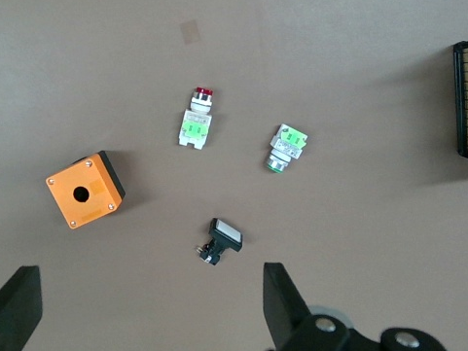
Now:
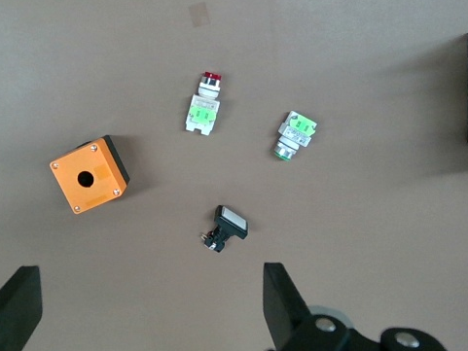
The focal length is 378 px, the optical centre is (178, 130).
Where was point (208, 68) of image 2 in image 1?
[200, 84]
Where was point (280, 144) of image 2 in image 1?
[272, 157]
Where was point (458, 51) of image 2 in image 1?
[444, 62]
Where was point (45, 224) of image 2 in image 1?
[42, 239]
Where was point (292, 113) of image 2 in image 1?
[283, 126]
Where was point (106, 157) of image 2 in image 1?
[101, 172]
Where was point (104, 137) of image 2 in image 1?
[99, 153]
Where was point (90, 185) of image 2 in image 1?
[85, 200]
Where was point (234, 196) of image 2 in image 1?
[229, 209]
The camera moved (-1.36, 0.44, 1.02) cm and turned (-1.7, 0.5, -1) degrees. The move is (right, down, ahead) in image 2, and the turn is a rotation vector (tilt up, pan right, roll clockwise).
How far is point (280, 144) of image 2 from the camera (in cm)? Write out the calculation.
Same point in image 1: (272, 157)
Lens distortion: small
Corrected for the turn = (272, 157) rotated by (1.7, -0.5, 1) degrees = (268, 147)
Disparity in x = 268 - 280 = -12 px
Pixels from centre = 268 - 178 = 90 px
Depth = (focal length * move right - pixels from centre * move ahead) / disparity = (378 * (-1.36) - 90 * 1.02) / (-12) = (-514.08 - 91.8) / (-12) = -605.88 / (-12) = 50.5 cm
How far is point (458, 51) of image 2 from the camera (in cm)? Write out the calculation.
Same point in image 1: (444, 62)
Lens distortion: small
Corrected for the turn = (444, 62) rotated by (1.7, -0.5, 1) degrees = (442, 55)
Disparity in x = 442 - 458 = -16 px
Pixels from centre = 442 - 178 = 264 px
Depth = (focal length * move right - pixels from centre * move ahead) / disparity = (378 * (-1.36) - 264 * 1.02) / (-16) = (-514.08 - 269.28) / (-16) = -783.36 / (-16) = 49.0 cm
